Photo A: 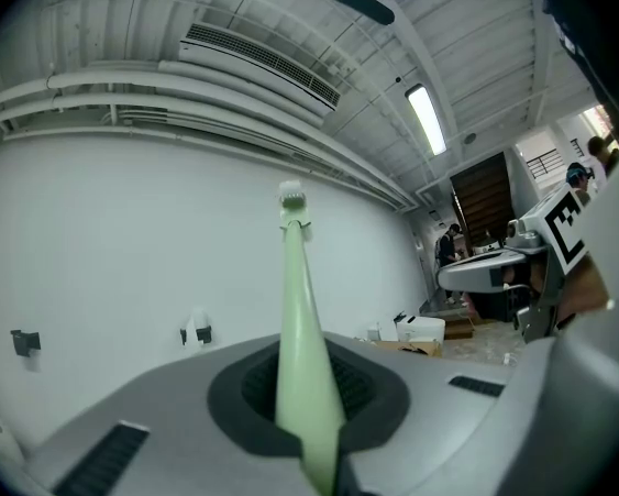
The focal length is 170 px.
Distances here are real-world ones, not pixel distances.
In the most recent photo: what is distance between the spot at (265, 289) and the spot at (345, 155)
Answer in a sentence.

Measured in 3D, the distance from the spot at (265, 289) to the spot at (345, 155) is 5.1 ft.

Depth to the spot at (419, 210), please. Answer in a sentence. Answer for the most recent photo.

The distance from the camera to the spot at (419, 210) is 14.0 ft.

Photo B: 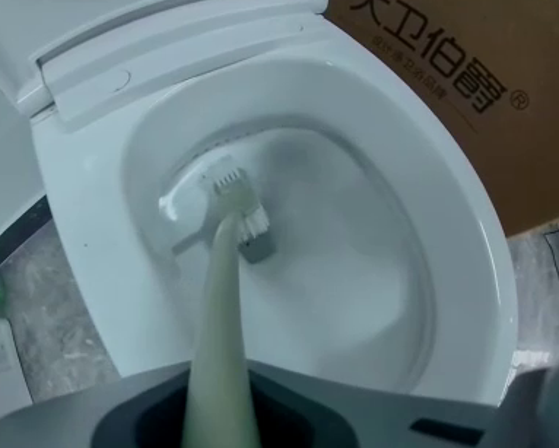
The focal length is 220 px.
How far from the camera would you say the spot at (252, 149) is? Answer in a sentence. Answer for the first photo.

The distance from the camera to the spot at (252, 149) is 4.5 ft.

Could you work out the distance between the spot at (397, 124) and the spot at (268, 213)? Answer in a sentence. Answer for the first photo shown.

Measured in 3D, the distance from the spot at (397, 124) to the spot at (268, 213) is 6.3 ft.

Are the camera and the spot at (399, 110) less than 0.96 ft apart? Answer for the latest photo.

Yes.

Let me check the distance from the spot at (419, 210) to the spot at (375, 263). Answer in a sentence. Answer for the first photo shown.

The Euclidean distance from the spot at (419, 210) to the spot at (375, 263) measures 10.8 ft.

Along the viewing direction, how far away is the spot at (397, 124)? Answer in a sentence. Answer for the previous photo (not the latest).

The camera is separated from the spot at (397, 124) by 5.4 ft.

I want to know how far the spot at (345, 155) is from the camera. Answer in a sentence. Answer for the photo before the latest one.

The estimated depth of the spot at (345, 155) from the camera is 5.4 ft.

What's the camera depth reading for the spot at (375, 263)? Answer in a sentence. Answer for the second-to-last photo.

The spot at (375, 263) lies at roughly 7.2 ft from the camera.

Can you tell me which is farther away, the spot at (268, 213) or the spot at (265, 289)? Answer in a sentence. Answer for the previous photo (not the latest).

From the camera's viewpoint, the farther of the spot at (268, 213) and the spot at (265, 289) is the spot at (268, 213).

